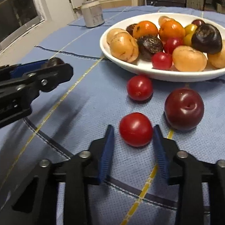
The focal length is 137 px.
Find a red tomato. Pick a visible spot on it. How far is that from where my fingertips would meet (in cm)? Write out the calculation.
Where the fingertips would meet: pixel (134, 132), depth ~ 12.9 cm
Red tomato: pixel (136, 129), depth ~ 11.5 cm
Ahead = object depth - fingertip depth = 11.5 - 12.9 = -1.4 cm
Right of the fingertips ~ 0.2 cm
Down from the fingertips ~ -0.7 cm
Distance = sqrt(ahead**2 + right**2 + down**2) = sqrt((-1.4)**2 + 0.2**2 + (-0.7)**2) = 1.6 cm
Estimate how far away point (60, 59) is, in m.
0.128
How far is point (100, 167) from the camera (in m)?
0.072
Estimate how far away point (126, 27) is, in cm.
27.0
